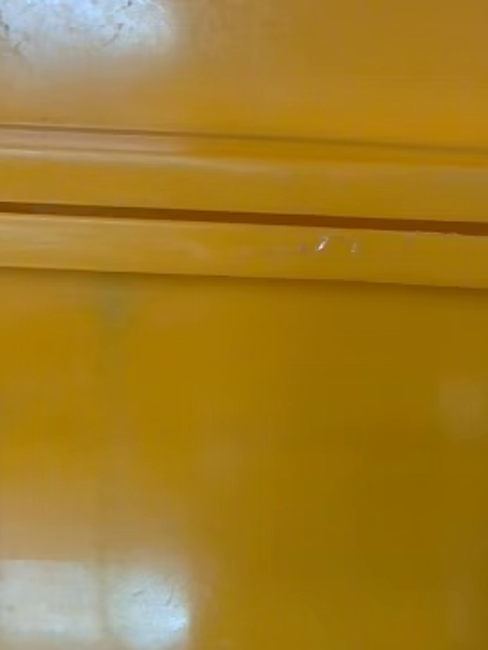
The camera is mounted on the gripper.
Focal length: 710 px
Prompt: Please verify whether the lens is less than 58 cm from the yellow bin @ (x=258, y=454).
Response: Yep.

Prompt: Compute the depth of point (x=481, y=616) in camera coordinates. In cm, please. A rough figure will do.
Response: The depth is 31 cm.

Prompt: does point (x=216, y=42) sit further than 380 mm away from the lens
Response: Nope.

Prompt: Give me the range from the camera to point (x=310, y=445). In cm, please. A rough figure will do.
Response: It's roughly 29 cm from the lens.

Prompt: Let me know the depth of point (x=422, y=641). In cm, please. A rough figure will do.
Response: Maybe 31 cm.

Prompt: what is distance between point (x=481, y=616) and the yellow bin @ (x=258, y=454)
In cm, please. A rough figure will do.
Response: The distance is about 13 cm.

